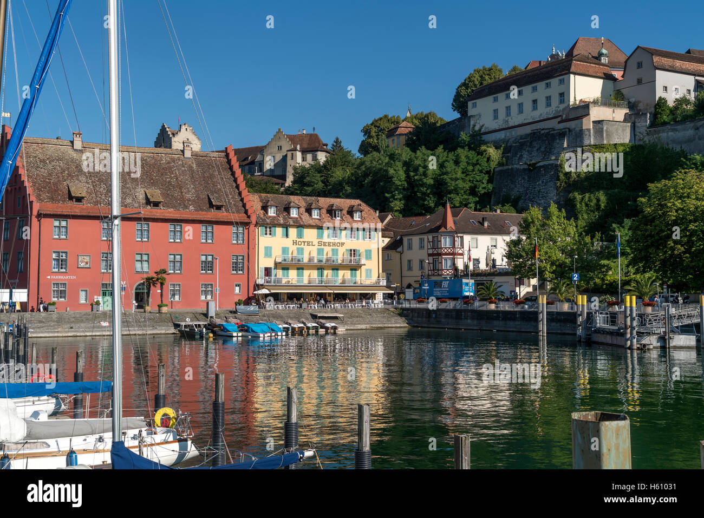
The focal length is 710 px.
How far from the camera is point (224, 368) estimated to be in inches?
1679

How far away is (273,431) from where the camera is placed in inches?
952

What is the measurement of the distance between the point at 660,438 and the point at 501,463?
661cm

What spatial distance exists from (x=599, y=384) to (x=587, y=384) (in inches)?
22.2

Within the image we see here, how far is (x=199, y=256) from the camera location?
7762 centimetres

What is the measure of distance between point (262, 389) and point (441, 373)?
1077 cm

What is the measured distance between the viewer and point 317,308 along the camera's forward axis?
7900 cm

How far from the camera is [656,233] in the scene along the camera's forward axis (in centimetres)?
6003

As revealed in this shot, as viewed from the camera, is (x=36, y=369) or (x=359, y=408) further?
(x=36, y=369)

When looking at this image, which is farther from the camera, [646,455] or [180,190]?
[180,190]

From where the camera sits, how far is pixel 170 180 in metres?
79.4

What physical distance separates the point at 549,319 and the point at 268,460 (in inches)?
2164

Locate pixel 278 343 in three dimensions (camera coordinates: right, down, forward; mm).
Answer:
(-6266, 7214, 60875)

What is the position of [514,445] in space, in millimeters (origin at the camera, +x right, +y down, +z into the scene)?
(5061, 5811, 22172)

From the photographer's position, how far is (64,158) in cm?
7475

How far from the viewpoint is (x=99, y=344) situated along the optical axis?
183ft

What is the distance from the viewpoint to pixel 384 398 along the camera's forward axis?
31672 millimetres

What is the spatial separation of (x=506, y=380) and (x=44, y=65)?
87.4ft

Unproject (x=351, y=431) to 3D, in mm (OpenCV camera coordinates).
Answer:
(-28, 5850, 24219)

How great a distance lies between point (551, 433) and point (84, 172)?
6324 centimetres
